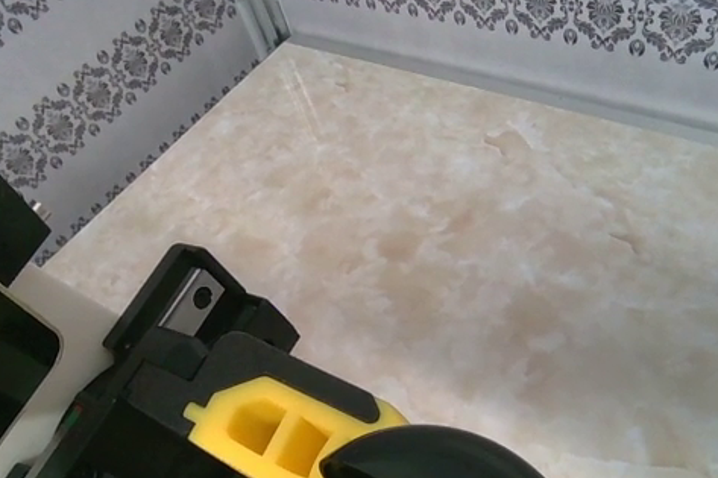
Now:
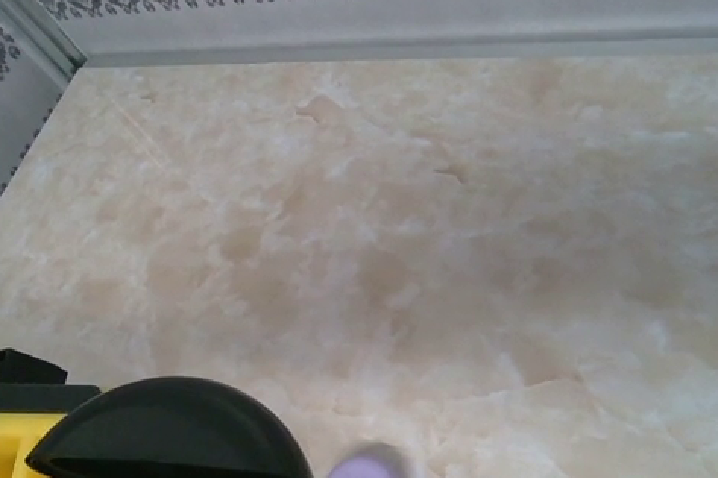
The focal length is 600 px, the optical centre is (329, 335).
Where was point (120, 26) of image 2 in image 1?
[335, 14]
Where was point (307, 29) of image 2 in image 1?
[516, 65]
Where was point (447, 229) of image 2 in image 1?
[608, 293]
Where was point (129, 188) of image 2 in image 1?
[304, 164]
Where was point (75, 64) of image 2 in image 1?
[279, 37]
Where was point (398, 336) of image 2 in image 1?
[532, 377]
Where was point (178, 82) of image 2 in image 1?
[375, 80]
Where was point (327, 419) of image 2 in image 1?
hidden
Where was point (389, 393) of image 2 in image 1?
[508, 428]
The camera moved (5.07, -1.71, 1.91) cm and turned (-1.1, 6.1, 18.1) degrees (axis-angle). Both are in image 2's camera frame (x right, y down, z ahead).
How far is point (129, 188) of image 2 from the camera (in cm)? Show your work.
Match in image 1: (304, 164)
Lens distortion: small
Corrected for the turn = (304, 164) rotated by (1.1, -6.1, -18.1) degrees = (185, 176)
Parallax in x = 185 - 129 = 56 px
Pixels from centre = 185 - 329 = -144 px
Depth = (focal length × move right - pixels from centre × move ahead) / parallax = (600 × 5.07 - (-144) × 1.91) / 56 = (3042 - (-275.04)) / 56 = 3317.04 / 56 = 59.2 cm
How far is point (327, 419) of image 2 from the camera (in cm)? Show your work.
Match in image 1: hidden, so can't triangulate
Depth ≈ 39.9 cm
